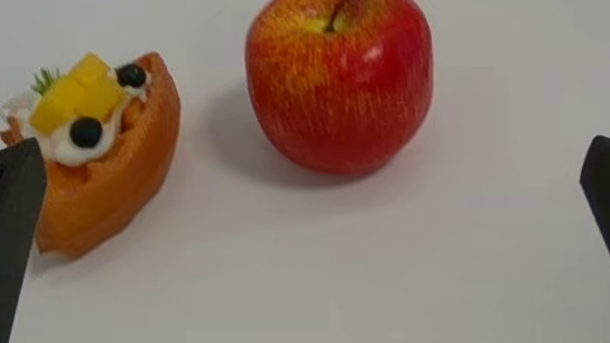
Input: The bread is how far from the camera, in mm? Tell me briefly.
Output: It's roughly 287 millimeters from the lens.
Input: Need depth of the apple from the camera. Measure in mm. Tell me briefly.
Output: It's roughly 275 millimeters from the lens.
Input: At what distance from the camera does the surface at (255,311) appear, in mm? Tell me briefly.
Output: That's 274 millimeters.
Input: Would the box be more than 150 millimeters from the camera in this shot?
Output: No box in view, so I can't say.
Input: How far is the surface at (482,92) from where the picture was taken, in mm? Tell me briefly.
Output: 353 millimeters, roughly.
